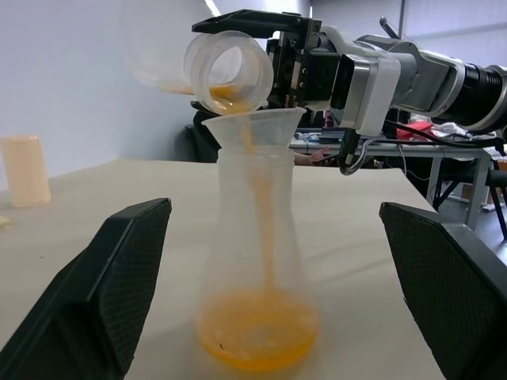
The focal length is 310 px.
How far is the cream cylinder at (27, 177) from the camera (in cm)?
51.2
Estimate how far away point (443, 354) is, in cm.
7.0
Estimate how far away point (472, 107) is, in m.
0.292
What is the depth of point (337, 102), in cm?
22.0
